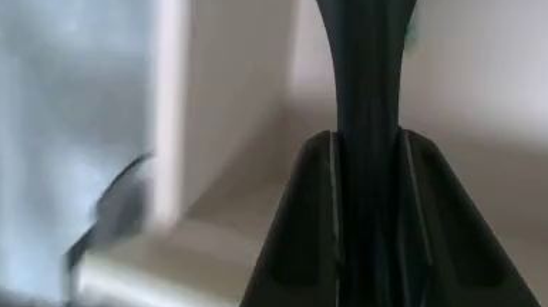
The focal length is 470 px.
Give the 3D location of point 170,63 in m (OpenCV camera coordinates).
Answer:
(-0.054, -0.048, 0.255)

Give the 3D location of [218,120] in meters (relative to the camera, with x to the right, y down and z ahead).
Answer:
(-0.033, -0.021, 0.294)

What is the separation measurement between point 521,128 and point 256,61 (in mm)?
191

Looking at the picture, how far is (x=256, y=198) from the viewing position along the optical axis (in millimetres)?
333

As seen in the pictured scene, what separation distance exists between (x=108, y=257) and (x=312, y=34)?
0.21 m

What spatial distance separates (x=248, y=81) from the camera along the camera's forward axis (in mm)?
319

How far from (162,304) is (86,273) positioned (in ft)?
0.16

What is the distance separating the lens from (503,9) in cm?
30.1

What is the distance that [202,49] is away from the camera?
0.27 m

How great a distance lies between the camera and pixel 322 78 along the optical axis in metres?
0.36

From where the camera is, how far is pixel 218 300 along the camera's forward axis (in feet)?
0.78

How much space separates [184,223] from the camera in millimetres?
287

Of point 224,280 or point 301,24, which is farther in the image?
point 301,24

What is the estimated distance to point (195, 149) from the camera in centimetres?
27.9

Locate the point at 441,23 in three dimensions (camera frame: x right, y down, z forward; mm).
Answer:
(120, -93, 320)

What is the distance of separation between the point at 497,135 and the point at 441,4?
0.332 feet

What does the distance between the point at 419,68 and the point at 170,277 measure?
0.22m

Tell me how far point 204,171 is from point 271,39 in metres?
0.11

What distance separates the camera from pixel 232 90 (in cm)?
30.2

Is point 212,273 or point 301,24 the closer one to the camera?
point 212,273
